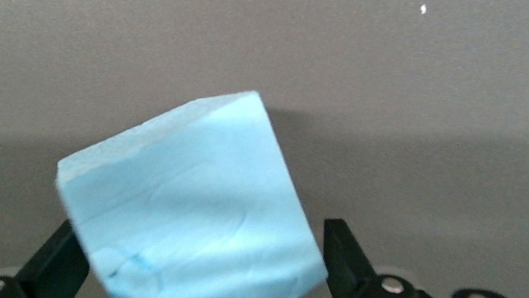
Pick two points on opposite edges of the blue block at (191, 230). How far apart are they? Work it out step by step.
Physical span ≈ 6.0 cm
Endpoints: (95, 272), (293, 186)
Apparent span = √((293 - 95)² + (272 - 186)²) = 216 px
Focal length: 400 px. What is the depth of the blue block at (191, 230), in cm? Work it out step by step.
Depth = focal length × physical span / apparent span = 400 × 6.0 / 216 = 11.1 cm
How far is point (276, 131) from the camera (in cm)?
16.8
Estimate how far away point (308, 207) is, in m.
0.172
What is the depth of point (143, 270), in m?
0.111
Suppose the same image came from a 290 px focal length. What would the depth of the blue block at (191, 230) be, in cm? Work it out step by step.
Depth = focal length × physical span / apparent span = 290 × 6.0 / 216 = 8.1 cm
